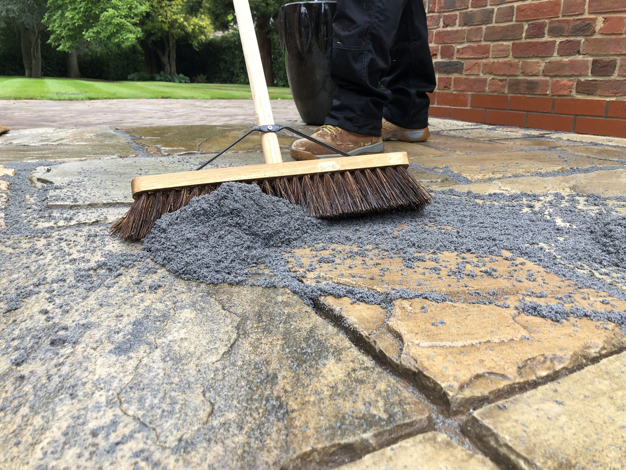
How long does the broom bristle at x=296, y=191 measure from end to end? roughly 63 centimetres
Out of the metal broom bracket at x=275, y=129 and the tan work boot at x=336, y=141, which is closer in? the metal broom bracket
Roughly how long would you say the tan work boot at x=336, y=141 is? roughly 26 centimetres
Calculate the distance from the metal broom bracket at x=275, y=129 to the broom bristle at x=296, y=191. roughly 21 centimetres
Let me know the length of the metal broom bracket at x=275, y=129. roughly 34 centimetres
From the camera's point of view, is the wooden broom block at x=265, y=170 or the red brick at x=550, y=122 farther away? the red brick
